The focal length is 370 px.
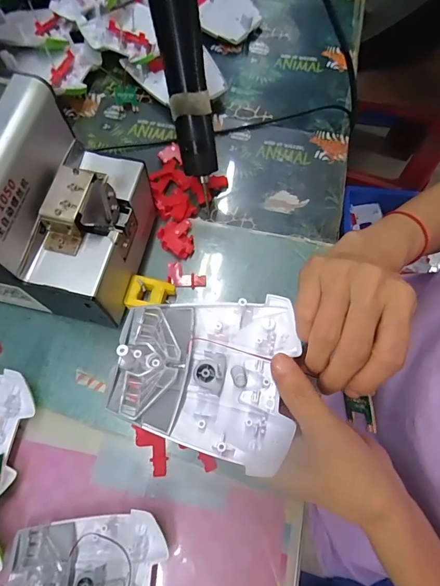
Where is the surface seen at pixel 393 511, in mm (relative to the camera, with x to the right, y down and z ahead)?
(94, 118, 201)

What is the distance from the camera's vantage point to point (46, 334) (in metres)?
0.336

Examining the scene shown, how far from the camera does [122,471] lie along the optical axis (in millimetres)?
298

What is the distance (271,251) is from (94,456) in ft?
0.789

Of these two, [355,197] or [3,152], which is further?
[355,197]

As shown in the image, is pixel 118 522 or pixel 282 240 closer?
pixel 118 522

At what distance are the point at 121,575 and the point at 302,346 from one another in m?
0.211

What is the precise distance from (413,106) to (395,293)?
2.660ft

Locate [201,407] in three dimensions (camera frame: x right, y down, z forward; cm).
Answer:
(-1.1, 7.0, 22.8)

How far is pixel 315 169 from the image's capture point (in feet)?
1.334

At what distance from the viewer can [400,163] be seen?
1359mm

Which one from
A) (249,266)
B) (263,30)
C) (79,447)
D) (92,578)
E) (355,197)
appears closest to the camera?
(92,578)

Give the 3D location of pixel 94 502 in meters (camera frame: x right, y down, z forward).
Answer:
(-0.096, 0.161, 0.287)

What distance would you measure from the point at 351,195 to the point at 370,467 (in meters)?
0.940

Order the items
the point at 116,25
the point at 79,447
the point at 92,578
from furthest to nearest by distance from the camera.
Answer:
the point at 116,25 > the point at 79,447 > the point at 92,578

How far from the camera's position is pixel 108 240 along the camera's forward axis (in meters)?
0.281

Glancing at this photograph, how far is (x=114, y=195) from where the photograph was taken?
28.5 centimetres

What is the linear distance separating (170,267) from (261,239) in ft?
0.311

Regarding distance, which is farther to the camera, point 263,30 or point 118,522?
point 263,30

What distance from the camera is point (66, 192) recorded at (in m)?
0.264

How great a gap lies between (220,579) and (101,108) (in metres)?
0.469

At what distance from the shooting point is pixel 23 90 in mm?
244

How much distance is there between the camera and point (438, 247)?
1.193ft
